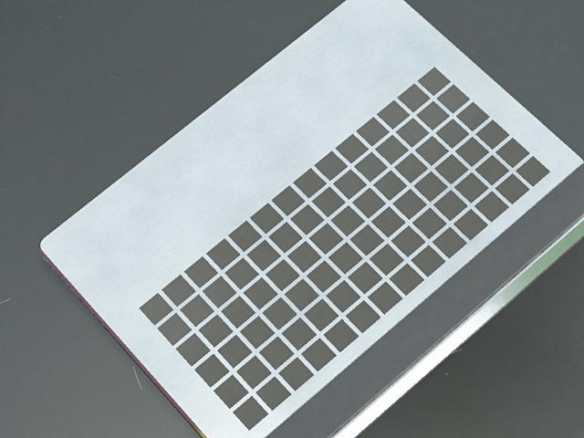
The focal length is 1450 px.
The real-world distance between the surface at column 409, row 406 and the laptop located at column 325, row 229 is approximately 130 millimetres.
The scene depth at the laptop located at column 325, row 229 is 954 millimetres.
The surface at column 434, row 247 is at a depth of 944 millimetres.
From the lens, the surface at column 46, row 413 is about 929 millimetres away.
The z-distance from the camera to the surface at column 445, row 263 is 939 millimetres.
